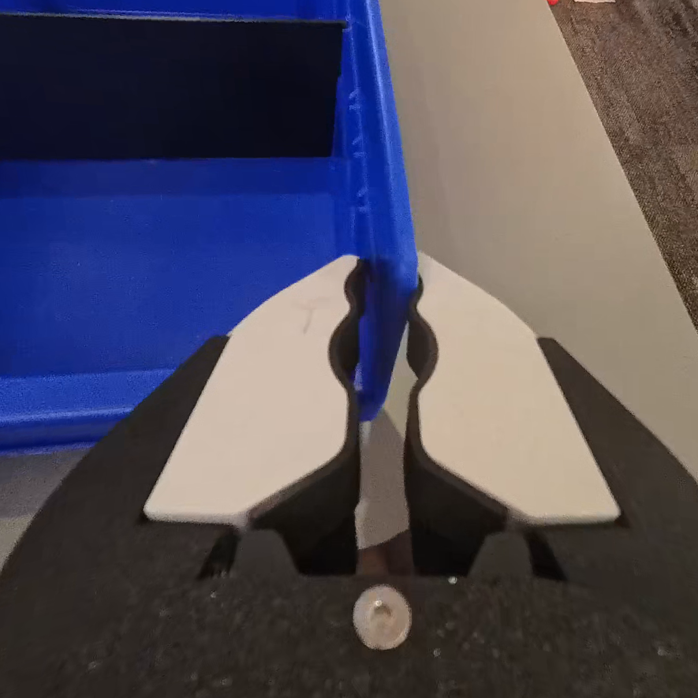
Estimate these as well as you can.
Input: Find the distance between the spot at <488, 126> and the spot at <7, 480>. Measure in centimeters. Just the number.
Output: 28.5
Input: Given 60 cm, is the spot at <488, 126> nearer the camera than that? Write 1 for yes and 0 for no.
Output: 1
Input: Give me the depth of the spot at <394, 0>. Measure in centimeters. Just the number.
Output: 30.8
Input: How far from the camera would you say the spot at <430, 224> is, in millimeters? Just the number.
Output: 233
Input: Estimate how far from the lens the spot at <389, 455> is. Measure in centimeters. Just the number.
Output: 19.1
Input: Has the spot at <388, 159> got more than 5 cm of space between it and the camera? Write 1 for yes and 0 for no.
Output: 1
